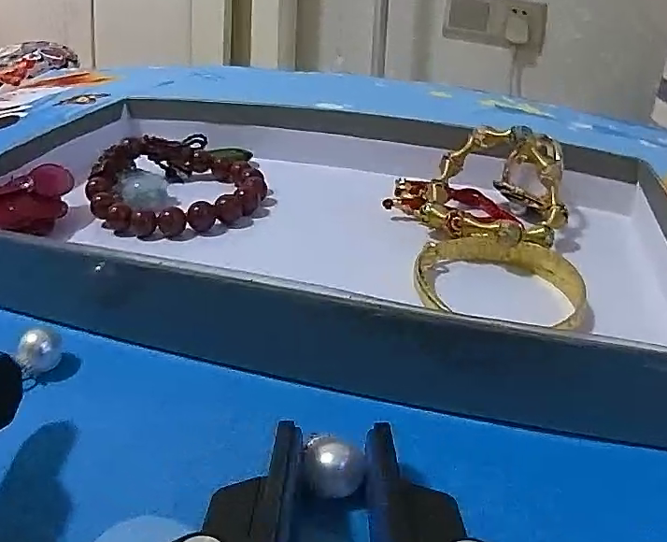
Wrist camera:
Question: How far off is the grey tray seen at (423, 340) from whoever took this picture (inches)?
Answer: 5.3 in

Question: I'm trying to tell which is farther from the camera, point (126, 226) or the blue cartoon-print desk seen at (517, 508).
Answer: Point (126, 226)

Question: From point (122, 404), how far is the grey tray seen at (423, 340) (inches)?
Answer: 3.2 in

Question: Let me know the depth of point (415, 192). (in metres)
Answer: 0.255 m

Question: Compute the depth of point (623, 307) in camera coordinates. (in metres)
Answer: 0.192 m

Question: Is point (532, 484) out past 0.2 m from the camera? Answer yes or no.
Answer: No

